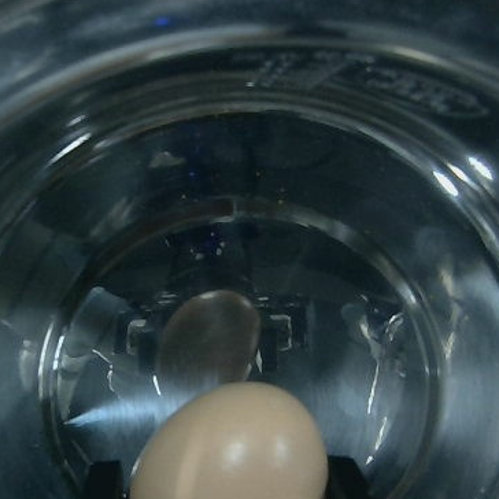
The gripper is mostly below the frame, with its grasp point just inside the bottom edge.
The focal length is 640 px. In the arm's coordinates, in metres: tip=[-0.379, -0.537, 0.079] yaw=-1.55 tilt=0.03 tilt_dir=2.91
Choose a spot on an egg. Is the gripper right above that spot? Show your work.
Egg: pixel (226, 490)
Going straight down, the gripper lands at: (220, 497)
Error right in the image ~ -0.001 m
Error up in the image ~ 0.017 m
Image right, in the arm's axes = (cos(yaw), sin(yaw)) = (cos(-1.55), sin(-1.55)) = (0.021, -1.000)
Image up, in the arm's axes = (-sin(yaw), cos(yaw)) = (1.000, 0.021)
Move = error right * image right + error up * image up = -0.001 * (0.021, -1.000) + 0.017 * (1.000, 0.021) = (0.017, 0.001) m
New position = tip + move = (-0.379, -0.537) + (0.017, 0.001) = (-0.362, -0.536) m
Distance to move = sqrt(0.017**2 + 0.001**2) = 0.017 m
Lined up (within 0.02 m)? 0.017 < 0.02, so yes
